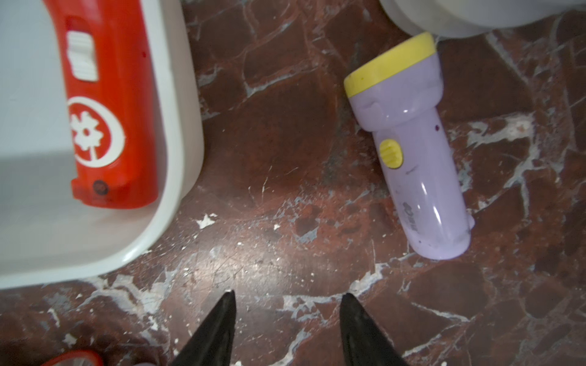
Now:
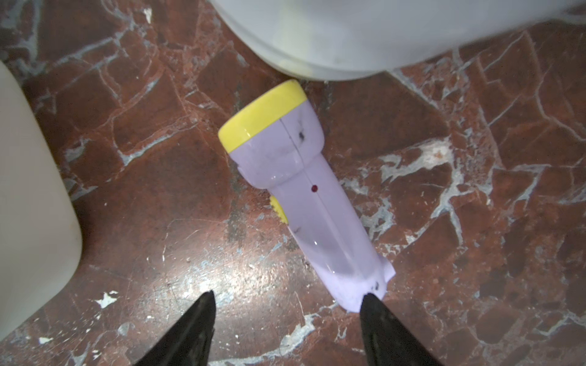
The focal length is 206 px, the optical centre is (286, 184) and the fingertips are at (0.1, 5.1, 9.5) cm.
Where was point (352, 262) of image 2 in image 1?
[444, 212]
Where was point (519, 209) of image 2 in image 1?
[583, 191]
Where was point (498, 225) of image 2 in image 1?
[562, 203]
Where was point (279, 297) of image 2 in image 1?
[356, 242]
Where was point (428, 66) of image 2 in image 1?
[527, 44]
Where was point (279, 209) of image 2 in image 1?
[397, 149]
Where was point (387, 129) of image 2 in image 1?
[480, 98]
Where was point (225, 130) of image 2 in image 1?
[359, 71]
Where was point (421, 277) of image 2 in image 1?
[485, 243]
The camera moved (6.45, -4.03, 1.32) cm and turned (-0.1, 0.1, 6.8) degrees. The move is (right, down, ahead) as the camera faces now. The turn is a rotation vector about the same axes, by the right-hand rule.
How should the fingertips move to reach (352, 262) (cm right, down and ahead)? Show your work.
Match in image 1: (444, 212)
Lens distortion: small
With the camera's turn undone = (444, 212) rotated by (0.1, -0.1, -6.8) degrees = (446, 193)
Shift in x = 446 − 352 = 94 px
Pixels from centre = 446 − 286 = 160 px
Depth = (focal length × move right − pixels from centre × move ahead) / shift = (206 × 6.45 − 160 × 1.32) / 94 = (1328.7 − 211.2) / 94 = 1117.5 / 94 = 11.9 cm
Right of the camera ≈ 3.8 cm
Down from the camera ≈ 4.2 cm
Offset = (right, down, depth) − fingertips = (3.8, 4.2, 11.9) − (0.1, 5.1, 9.5) = (3.7, -0.9, 2.4) cm
Is that point where the fingertips would close? no
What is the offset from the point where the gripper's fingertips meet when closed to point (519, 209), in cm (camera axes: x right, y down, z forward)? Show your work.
Match in image 1: (583, 191)
Lens distortion: small
With the camera's turn undone = (583, 191) rotated by (0.1, -0.1, -6.8) degrees = (581, 156)
Shift in x = 581 − 519 = 62 px
Pixels from centre = 581 − 286 = 295 px
Depth = (focal length × move right − pixels from centre × move ahead) / shift = (206 × 6.45 − 295 × 1.32) / 62 = (1328.7 − 389.4) / 62 = 939.3 / 62 = 15.1 cm
Right of the camera ≈ 17.2 cm
Down from the camera ≈ 1.7 cm
Offset = (right, down, depth) − fingertips = (17.2, 1.7, 15.1) − (0.1, 5.1, 9.5) = (17.1, -3.4, 5.6) cm
Is that point where the fingertips would close? no
